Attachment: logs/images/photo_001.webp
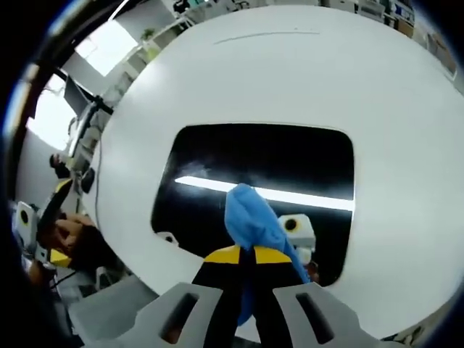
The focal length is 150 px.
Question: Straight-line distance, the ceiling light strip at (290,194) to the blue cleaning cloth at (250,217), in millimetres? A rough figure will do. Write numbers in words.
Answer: forty-six millimetres

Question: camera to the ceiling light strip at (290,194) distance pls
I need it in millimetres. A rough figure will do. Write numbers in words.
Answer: one hundred thirty-four millimetres

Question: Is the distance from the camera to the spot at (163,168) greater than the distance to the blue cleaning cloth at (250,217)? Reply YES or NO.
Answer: YES

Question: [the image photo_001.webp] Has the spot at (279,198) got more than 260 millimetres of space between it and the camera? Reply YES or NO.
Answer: NO

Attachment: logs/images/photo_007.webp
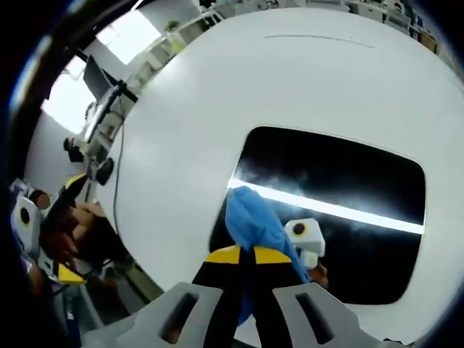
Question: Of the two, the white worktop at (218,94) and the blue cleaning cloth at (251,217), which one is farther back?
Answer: the white worktop

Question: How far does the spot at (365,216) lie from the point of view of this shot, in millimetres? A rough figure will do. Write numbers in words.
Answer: one hundred millimetres

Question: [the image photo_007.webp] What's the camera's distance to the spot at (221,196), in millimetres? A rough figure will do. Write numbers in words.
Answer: one hundred sixty-eight millimetres

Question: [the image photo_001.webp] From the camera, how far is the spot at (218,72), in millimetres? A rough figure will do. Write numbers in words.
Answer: two hundred forty-four millimetres

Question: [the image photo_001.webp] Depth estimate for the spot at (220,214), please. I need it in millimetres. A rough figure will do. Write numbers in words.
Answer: one hundred fifty-one millimetres

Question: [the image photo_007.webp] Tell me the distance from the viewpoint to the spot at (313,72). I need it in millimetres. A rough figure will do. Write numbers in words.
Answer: one hundred eighty millimetres

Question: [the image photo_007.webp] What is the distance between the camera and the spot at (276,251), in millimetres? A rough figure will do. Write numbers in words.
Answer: ninety millimetres

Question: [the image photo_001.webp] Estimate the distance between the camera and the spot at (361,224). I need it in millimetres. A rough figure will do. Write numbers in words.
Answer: one hundred six millimetres

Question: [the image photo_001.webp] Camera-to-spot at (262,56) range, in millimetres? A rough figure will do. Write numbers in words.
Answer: two hundred twenty-two millimetres

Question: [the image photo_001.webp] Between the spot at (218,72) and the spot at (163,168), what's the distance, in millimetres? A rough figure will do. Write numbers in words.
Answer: two hundred eight millimetres

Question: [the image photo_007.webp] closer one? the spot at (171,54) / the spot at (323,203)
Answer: the spot at (323,203)

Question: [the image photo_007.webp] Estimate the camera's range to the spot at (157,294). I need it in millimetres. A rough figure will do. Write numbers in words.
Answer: eight hundred twenty-six millimetres

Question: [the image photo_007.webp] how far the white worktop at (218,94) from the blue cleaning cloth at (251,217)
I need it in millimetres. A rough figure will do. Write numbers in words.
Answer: two hundred seventeen millimetres

